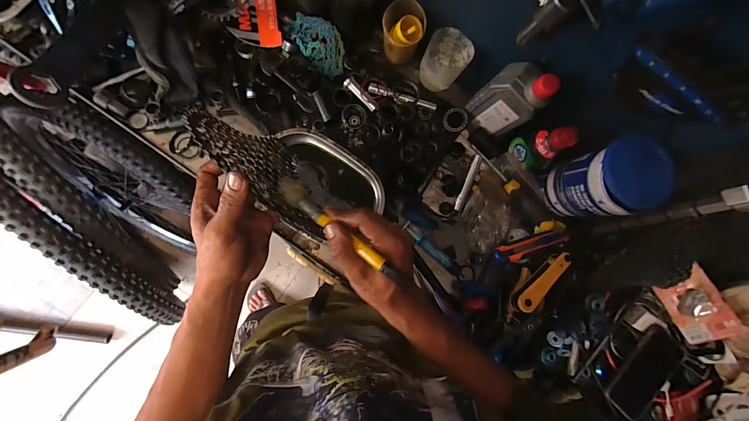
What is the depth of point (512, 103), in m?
0.464
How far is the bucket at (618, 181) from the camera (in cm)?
48.1
